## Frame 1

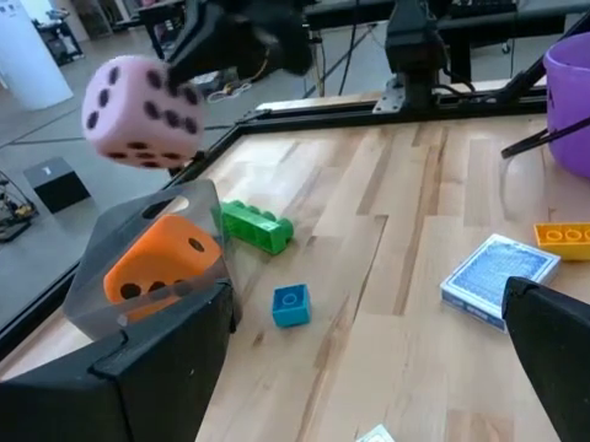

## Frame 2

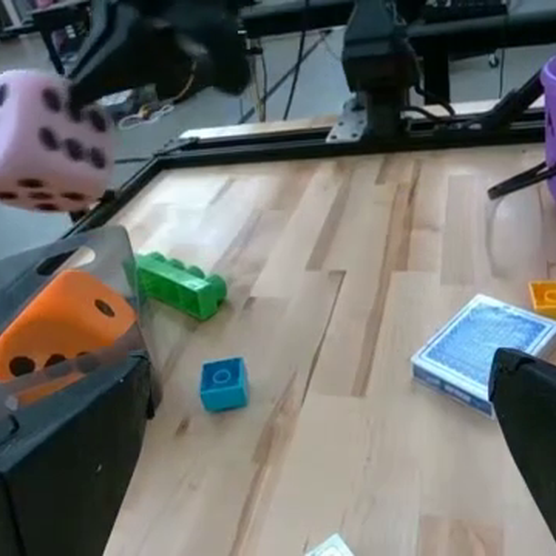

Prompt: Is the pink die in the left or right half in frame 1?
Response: left

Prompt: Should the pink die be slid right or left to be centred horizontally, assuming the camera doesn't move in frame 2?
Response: right

